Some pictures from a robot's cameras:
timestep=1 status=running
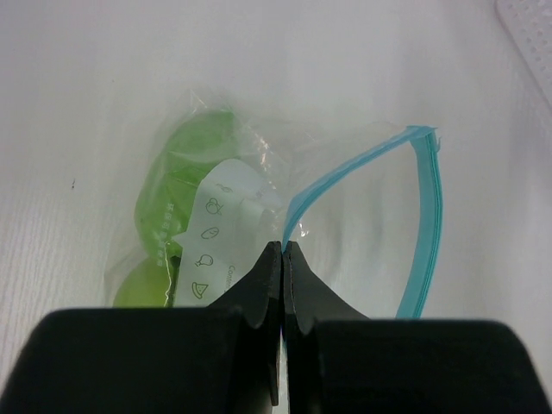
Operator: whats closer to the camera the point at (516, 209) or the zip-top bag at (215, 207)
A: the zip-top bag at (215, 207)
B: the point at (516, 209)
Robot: A: the zip-top bag at (215, 207)
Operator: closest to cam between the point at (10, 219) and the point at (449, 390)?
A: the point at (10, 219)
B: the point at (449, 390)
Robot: B: the point at (449, 390)
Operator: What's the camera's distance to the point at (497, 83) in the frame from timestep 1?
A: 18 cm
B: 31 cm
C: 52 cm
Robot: B: 31 cm
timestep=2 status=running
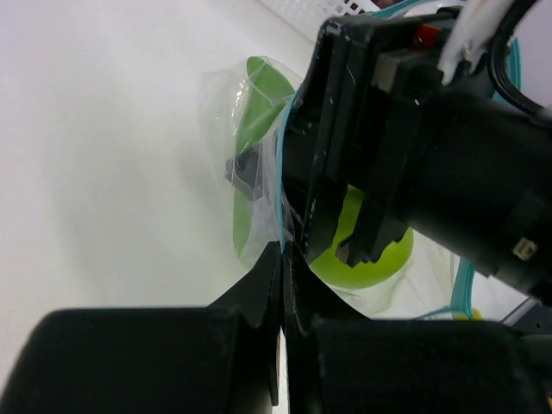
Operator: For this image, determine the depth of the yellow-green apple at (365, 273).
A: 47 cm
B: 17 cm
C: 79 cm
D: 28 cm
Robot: B: 17 cm
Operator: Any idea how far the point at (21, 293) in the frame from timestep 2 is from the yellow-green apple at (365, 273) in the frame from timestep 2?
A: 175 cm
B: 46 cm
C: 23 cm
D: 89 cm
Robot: C: 23 cm
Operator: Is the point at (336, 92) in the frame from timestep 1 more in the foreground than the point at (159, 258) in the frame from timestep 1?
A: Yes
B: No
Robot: B: No
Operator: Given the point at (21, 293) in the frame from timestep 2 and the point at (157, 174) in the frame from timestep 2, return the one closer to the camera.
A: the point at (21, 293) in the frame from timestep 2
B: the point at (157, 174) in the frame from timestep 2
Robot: A: the point at (21, 293) in the frame from timestep 2
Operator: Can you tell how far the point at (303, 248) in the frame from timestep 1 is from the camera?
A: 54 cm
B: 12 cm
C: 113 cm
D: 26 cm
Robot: D: 26 cm
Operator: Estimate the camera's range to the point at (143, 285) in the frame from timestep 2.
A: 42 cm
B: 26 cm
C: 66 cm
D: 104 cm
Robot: B: 26 cm
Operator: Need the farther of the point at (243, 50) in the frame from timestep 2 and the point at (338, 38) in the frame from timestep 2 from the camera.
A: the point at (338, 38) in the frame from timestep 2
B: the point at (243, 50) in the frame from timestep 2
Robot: B: the point at (243, 50) in the frame from timestep 2
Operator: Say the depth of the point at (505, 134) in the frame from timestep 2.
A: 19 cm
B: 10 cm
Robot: B: 10 cm
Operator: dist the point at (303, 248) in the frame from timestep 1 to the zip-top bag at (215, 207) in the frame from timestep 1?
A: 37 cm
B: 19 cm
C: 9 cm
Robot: C: 9 cm
